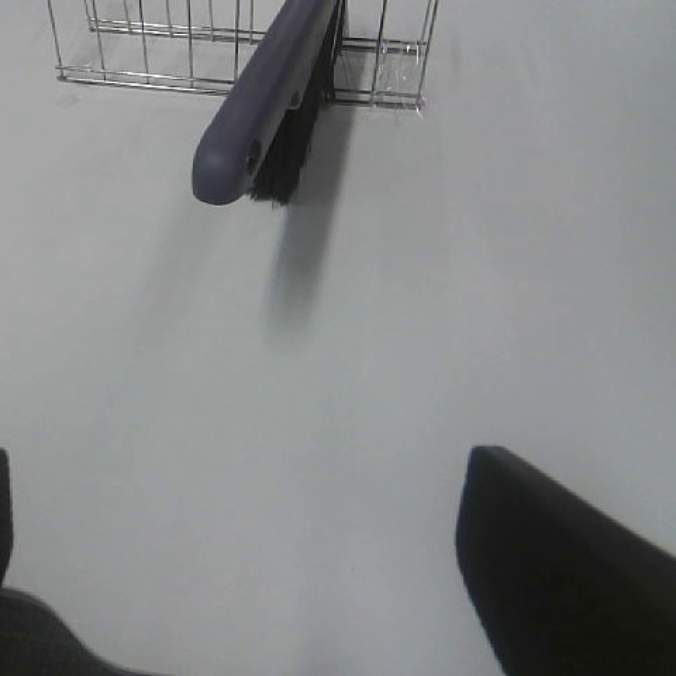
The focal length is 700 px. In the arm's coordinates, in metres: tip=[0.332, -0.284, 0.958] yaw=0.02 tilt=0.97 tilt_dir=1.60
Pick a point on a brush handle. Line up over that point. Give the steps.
Brush handle: pixel (237, 140)
Where the gripper would land: below the picture
Gap right in the picture ≈ 0.003 m
Gap up in the picture ≈ 0.213 m
Picture right, in the arm's axes = (cos(yaw), sin(yaw)) = (cos(0.02), sin(0.02)) = (1.000, 0.020)
Picture up, in the arm's axes = (-sin(yaw), cos(yaw)) = (-0.020, 1.000)
Move = gap right · picture right + gap up · picture up = 0.003 · (1.000, 0.020) + 0.213 · (-0.020, 1.000) = (-0.001, 0.213) m
New position = tip + move = (0.332, -0.284) + (-0.001, 0.213) = (0.331, -0.071) m
Length of the move = √((-0.001)² + 0.213²) = 0.213 m
Already lined up (within 0.02 m)? 0.213 ≥ 0.02, so no
